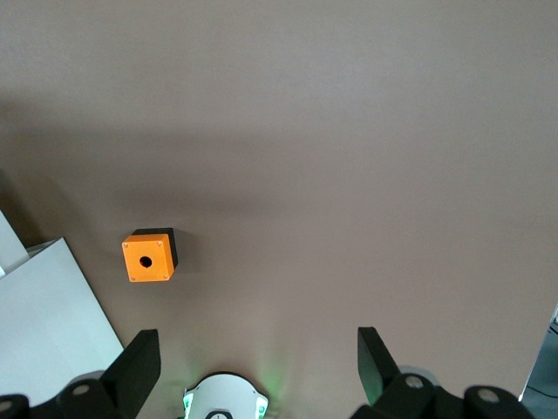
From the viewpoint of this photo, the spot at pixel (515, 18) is fifty-three centimetres away.
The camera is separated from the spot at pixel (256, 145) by fifty-nine centimetres.
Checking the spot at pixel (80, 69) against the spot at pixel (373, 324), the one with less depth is the spot at pixel (80, 69).
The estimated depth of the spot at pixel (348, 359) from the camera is seventy-four centimetres.
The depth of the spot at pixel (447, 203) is sixty-three centimetres.
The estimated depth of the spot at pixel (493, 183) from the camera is sixty-two centimetres.
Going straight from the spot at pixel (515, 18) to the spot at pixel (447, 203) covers thirty-one centimetres.
